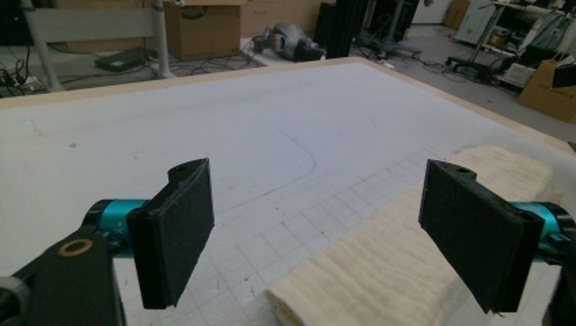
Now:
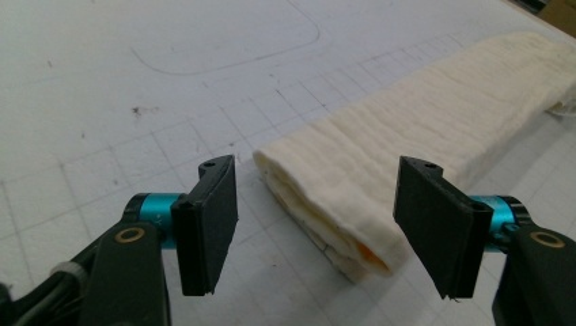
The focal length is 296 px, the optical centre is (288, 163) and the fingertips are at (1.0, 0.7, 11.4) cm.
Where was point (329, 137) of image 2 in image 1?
[326, 271]
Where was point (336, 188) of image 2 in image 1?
[335, 321]
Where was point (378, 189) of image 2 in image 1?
[371, 319]
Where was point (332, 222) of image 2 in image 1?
out of view
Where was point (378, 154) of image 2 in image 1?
[369, 284]
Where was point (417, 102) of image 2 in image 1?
[399, 228]
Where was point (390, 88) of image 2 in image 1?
[376, 217]
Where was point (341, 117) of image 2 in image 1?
[336, 250]
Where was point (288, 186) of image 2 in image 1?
[295, 320]
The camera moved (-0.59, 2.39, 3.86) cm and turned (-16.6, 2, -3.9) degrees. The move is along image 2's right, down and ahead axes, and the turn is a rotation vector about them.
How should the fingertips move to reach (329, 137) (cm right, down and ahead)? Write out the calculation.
Same point in image 1: (326, 271)
Lens distortion: small
With the camera's turn undone = (326, 271) rotated by (16.6, -2, 3.9) degrees = (309, 182)
Parallax in y = 182 - 137 = 45 px
Pixels from centre = 182 - 163 = 19 px
Depth = (focal length * move down - pixels from centre * move ahead) / parallax = (296 * 2.39 - 19 * 3.86) / 45 = (707.44 - 73.34) / 45 = 634.1 / 45 = 14.1 cm
Right of the camera = (x - centre x) * depth / focal length = (329 - 288) * 14.1 / 296 = 2.0 cm
Down from the camera = (y - centre y) * depth / focal length = (137 - 163) * 14.1 / 296 = -1.2 cm
Offset = (right, down, depth) - fingertips = (2.0, -1.2, 14.1) - (1.0, 0.7, 11.4) = (1.0, -1.9, 2.7) cm
If I closed now, would that point be between the fingertips? no
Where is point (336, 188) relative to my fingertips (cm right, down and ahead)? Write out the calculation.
Same point in image 1: (335, 321)
Lens distortion: small
With the camera's turn undone = (335, 321) rotated by (16.6, -2, 3.9) degrees = (313, 225)
Parallax in y = 225 - 188 = 37 px
Pixels from centre = 225 - 163 = 62 px
Depth = (focal length * move down - pixels from centre * move ahead) / parallax = (296 * 2.39 - 62 * 3.86) / 37 = (707.44 - 239.32) / 37 = 468.12 / 37 = 12.7 cm
Right of the camera = (x - centre x) * depth / focal length = (336 - 288) * 12.7 / 296 = 2.1 cm
Down from the camera = (y - centre y) * depth / focal length = (188 - 163) * 12.7 / 296 = 1.1 cm
Offset = (right, down, depth) - fingertips = (2.1, 1.1, 12.7) - (1.0, 0.7, 11.4) = (1.1, 0.4, 1.3) cm
If I closed now, would that point be between the fingertips? maybe
